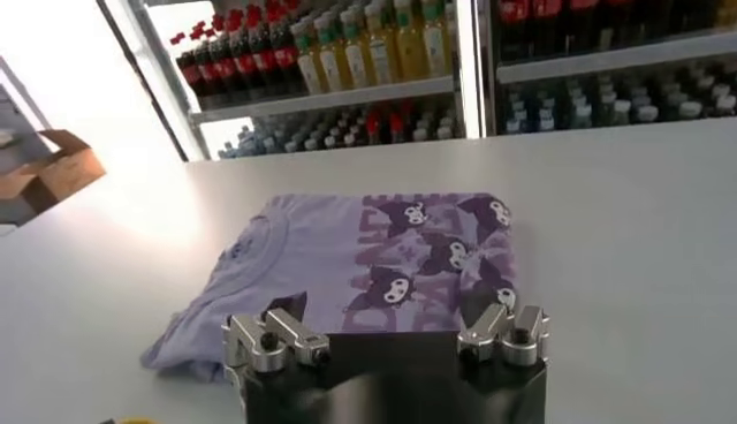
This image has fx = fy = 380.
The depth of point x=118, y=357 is 32.5 centimeters.
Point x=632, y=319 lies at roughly 24.8 centimeters from the camera.
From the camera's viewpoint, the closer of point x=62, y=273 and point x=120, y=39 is point x=62, y=273.
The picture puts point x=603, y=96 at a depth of 99.8 centimeters.
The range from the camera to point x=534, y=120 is 105.5 centimeters.
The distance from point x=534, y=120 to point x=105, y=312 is 105.5 centimeters.
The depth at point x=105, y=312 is 37.7 centimeters.
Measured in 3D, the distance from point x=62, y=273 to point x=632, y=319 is 58.0 centimeters.
